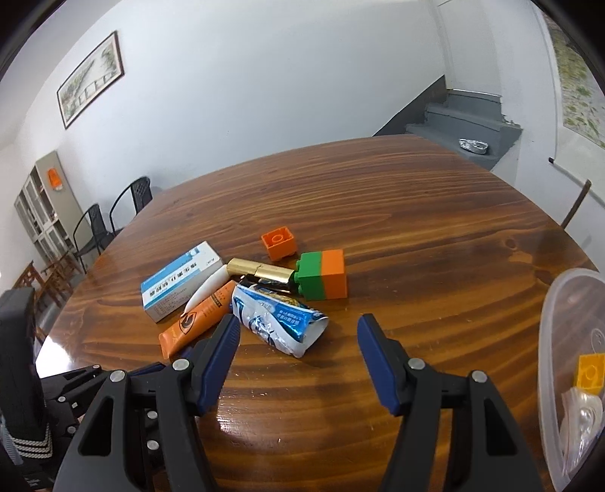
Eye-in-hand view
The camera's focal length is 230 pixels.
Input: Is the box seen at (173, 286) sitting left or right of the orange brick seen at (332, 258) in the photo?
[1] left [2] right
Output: [1] left
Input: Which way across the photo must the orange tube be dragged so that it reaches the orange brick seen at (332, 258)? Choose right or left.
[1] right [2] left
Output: [1] right
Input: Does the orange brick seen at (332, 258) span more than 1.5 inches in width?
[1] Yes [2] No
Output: [2] No
